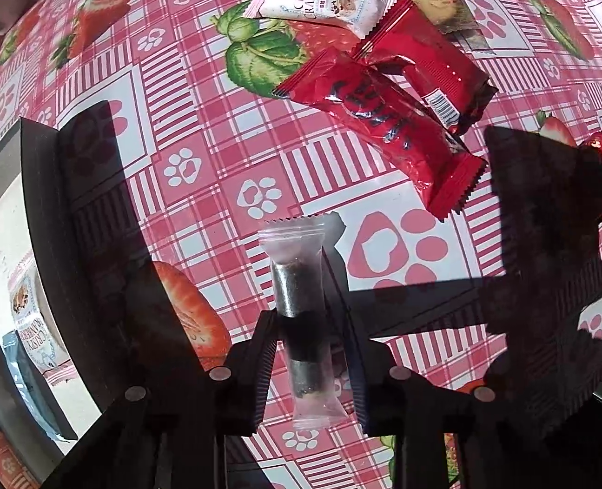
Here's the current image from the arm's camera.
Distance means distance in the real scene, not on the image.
Please give distance of point (199, 279) from point (387, 277). A rough figure will do. Don't use digits.

eight centimetres

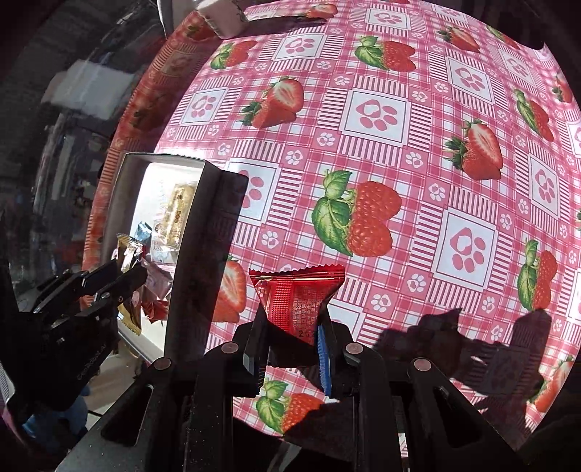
Please give distance of point (242, 154) from point (332, 152). A rough figure will do. Don't use digits.

eleven centimetres

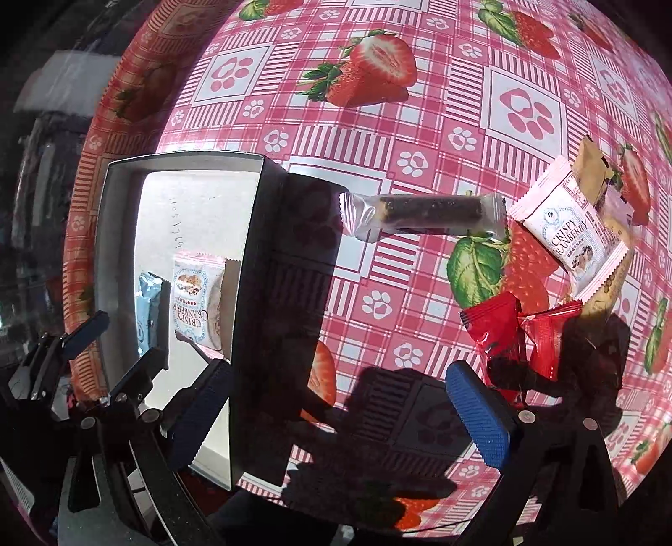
Please give distance of point (547, 391) from point (248, 408). A rough figure will do. Don't use digits.

twenty-five centimetres

